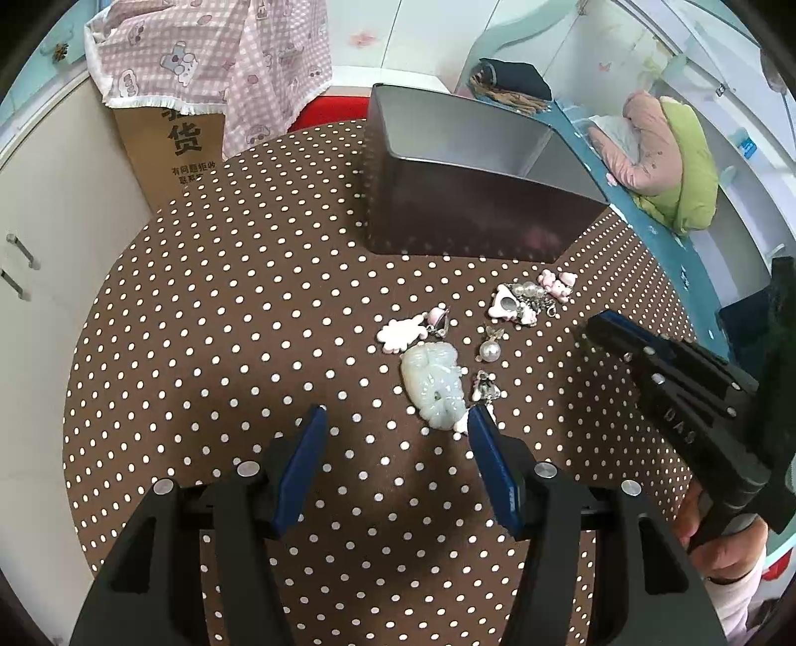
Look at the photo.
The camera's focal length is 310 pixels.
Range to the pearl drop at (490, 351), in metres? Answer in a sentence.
The pearl drop at (490, 351) lies at roughly 0.16 metres from the camera.

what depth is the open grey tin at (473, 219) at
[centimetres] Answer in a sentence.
In camera coordinates, the open grey tin at (473, 219) has a depth of 16 centimetres.

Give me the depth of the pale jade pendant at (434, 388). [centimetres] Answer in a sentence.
In this image, the depth of the pale jade pendant at (434, 388) is roughly 14 centimetres.

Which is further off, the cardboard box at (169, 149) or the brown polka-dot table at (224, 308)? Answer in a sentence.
Comparing the brown polka-dot table at (224, 308) and the cardboard box at (169, 149), the more distant object is the cardboard box.

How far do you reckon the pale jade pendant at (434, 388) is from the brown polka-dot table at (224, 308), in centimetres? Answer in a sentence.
Measured point to point, the pale jade pendant at (434, 388) and the brown polka-dot table at (224, 308) are 12 centimetres apart.

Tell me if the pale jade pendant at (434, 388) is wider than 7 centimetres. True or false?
False.

